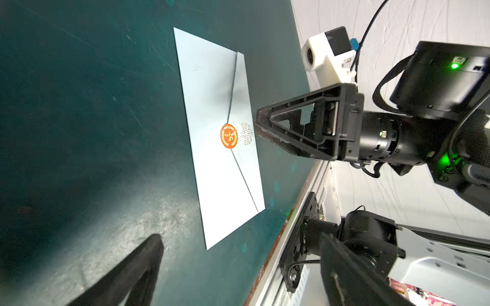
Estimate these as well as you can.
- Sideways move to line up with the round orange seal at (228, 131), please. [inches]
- Left 0.7in
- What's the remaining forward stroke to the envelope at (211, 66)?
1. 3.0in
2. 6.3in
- 2
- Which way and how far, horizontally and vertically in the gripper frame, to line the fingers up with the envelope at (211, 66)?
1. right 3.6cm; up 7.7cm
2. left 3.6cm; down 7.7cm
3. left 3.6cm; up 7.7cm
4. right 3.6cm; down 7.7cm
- 3
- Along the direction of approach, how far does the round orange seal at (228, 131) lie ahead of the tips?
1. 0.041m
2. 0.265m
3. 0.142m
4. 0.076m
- 3
